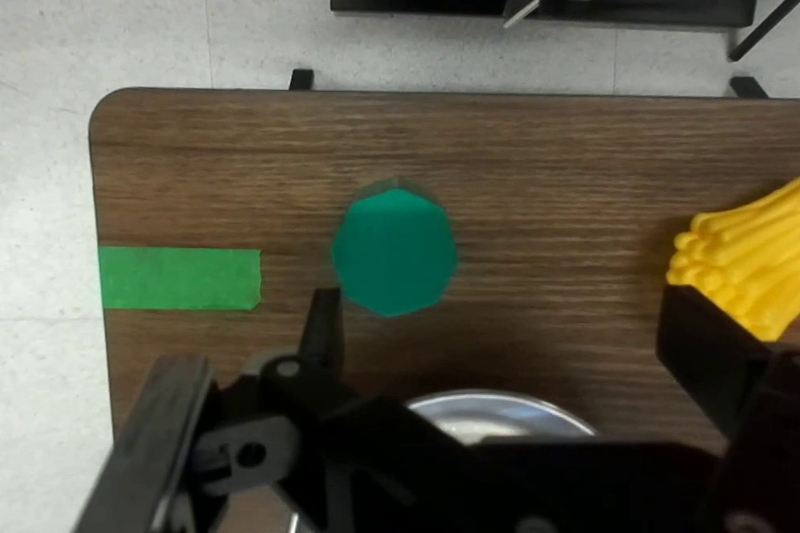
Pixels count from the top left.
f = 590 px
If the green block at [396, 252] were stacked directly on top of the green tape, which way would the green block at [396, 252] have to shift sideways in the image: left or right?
Left
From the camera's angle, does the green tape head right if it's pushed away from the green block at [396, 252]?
No
